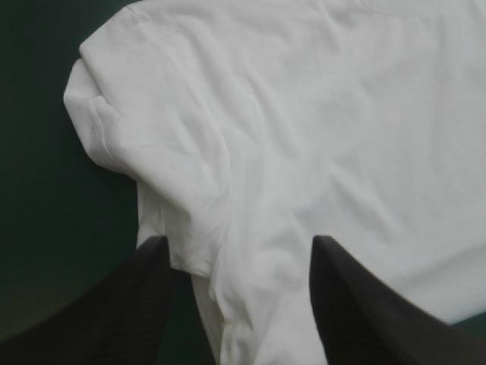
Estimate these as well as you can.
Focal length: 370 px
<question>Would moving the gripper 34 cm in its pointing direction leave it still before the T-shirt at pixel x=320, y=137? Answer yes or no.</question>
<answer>no</answer>
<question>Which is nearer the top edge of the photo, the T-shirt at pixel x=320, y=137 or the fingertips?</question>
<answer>the T-shirt at pixel x=320, y=137</answer>
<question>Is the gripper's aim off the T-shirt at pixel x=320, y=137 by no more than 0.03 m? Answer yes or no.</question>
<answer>no</answer>
